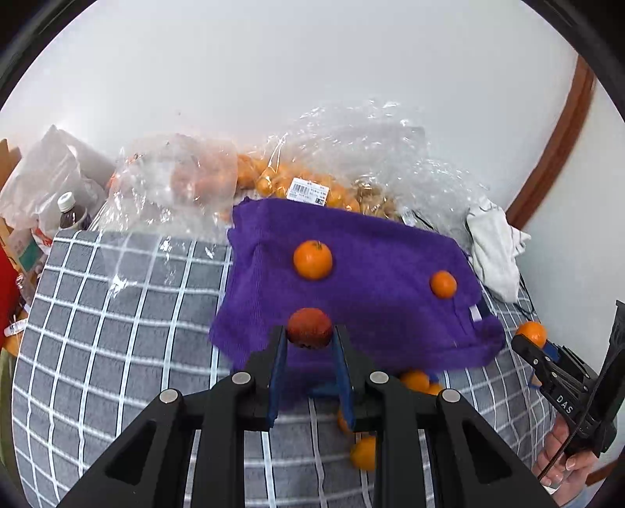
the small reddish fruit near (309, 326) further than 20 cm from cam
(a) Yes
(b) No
b

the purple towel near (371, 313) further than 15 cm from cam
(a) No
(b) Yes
b

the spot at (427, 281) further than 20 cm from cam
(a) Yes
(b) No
a

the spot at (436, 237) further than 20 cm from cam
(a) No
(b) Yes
b

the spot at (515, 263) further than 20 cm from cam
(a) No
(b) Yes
b

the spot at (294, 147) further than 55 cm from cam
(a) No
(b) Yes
a

